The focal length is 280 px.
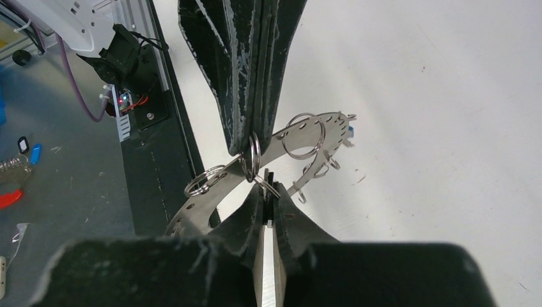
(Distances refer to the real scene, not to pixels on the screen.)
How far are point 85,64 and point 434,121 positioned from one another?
74.2cm

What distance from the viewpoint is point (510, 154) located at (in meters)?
0.388

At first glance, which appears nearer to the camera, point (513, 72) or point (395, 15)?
point (513, 72)

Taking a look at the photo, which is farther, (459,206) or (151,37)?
(151,37)

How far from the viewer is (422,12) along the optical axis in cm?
48.6

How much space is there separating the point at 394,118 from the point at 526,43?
0.765 ft

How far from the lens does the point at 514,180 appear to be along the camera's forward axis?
378mm

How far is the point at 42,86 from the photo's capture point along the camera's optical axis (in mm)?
655

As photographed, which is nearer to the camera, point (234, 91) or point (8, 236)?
point (234, 91)

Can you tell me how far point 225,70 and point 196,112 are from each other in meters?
0.437

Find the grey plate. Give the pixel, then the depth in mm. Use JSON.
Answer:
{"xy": [199, 207], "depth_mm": 133}

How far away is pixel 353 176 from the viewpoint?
428 millimetres

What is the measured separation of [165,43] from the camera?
59.8 centimetres

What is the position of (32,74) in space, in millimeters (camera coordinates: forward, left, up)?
(677, 592, 201)

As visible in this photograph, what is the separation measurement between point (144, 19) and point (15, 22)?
330 millimetres

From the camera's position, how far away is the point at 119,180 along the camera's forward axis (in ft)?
1.717

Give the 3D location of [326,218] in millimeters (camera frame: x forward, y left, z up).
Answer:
(418, -84, -95)

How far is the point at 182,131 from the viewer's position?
52.4cm
